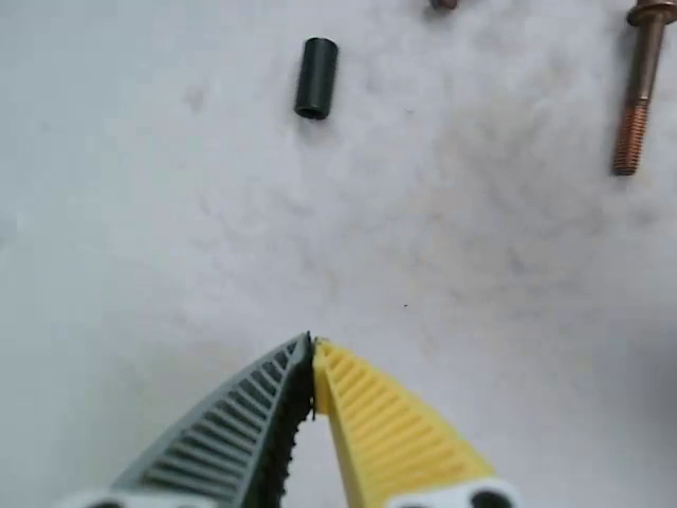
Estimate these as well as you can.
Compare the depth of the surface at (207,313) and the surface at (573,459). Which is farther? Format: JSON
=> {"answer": "surface at (207,313)"}
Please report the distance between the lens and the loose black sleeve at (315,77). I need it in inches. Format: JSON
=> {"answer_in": 8.8}
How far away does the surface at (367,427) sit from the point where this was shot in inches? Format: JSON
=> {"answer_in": 3.7}
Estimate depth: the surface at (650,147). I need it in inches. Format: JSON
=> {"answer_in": 7.8}
